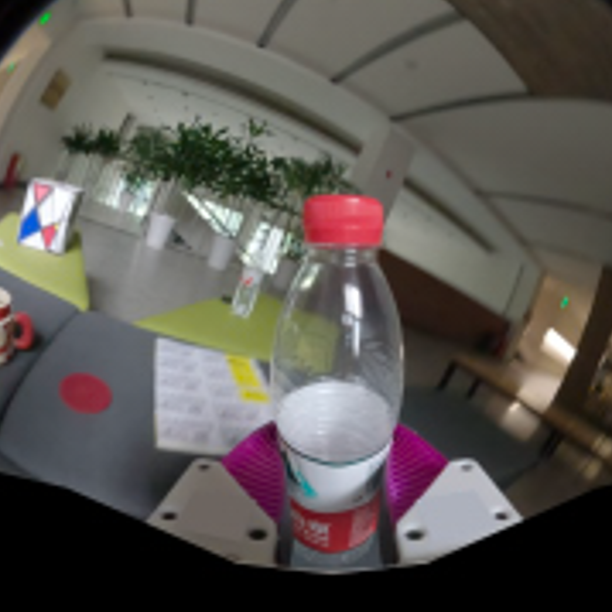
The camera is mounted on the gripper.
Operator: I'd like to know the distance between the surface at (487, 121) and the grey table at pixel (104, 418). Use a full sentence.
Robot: The distance separating the surface at (487, 121) and the grey table at pixel (104, 418) is roughly 4.25 metres.
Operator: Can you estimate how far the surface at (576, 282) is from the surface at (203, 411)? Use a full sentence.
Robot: The real-world distance between the surface at (203, 411) and the surface at (576, 282) is approximately 9.44 metres.
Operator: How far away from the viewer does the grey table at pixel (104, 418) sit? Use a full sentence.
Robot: The camera depth at the grey table at pixel (104, 418) is 0.32 metres.
